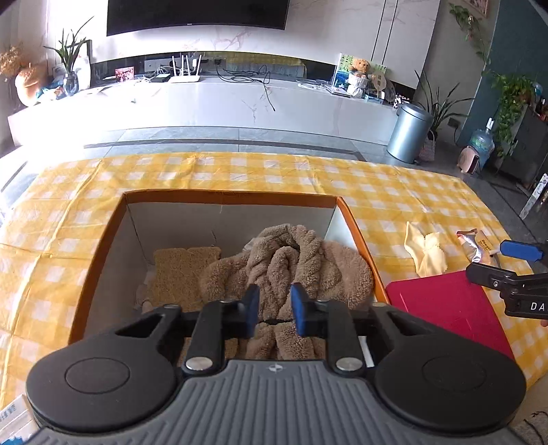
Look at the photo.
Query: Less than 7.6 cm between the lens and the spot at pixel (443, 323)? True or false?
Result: False.
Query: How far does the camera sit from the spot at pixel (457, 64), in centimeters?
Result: 142.0 cm.
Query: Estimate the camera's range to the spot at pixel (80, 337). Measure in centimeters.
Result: 11.4 cm.
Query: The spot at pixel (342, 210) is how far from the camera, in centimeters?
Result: 22.6 cm.
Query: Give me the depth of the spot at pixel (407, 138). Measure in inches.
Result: 57.5 in.
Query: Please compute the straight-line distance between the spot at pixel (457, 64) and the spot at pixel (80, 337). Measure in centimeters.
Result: 258.7 cm.
